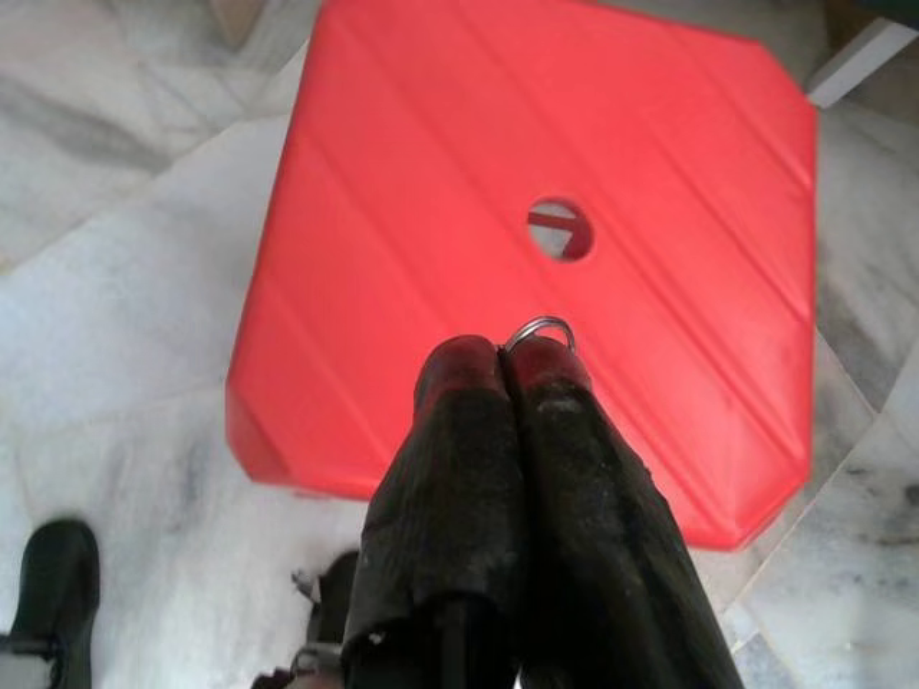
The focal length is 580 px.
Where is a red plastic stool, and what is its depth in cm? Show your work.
Location: (448, 115)
Edges: (267, 221), (814, 297)
Span in pixels = sqrt((814 - 267)^2 + (297 - 221)^2) = 552 px
Actual span: about 25.6 cm
Distance = focal length * actual span / span in pixels = 580 * 25.6 / 552 = 26.9 cm
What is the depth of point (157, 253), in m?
0.68
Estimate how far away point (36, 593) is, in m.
0.56
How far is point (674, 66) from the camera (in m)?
0.29
